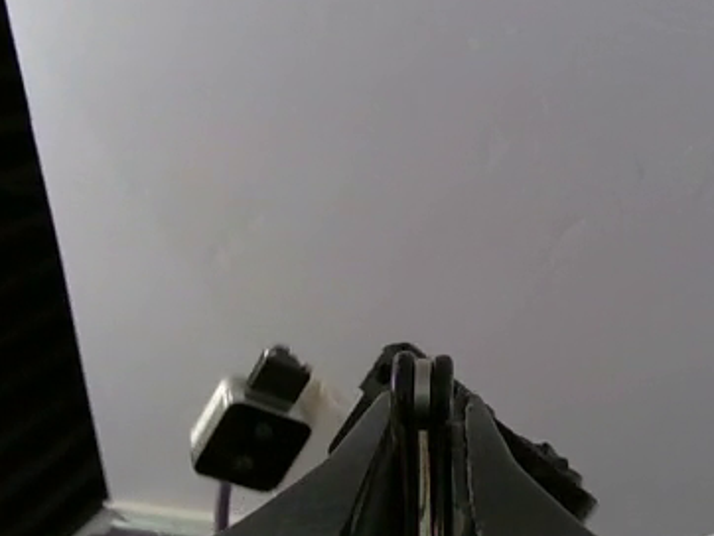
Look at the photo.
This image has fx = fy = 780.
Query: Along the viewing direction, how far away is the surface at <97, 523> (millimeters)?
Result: 1114 mm
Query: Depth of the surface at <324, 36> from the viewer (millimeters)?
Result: 819 mm
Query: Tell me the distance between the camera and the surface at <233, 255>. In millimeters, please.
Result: 940 mm
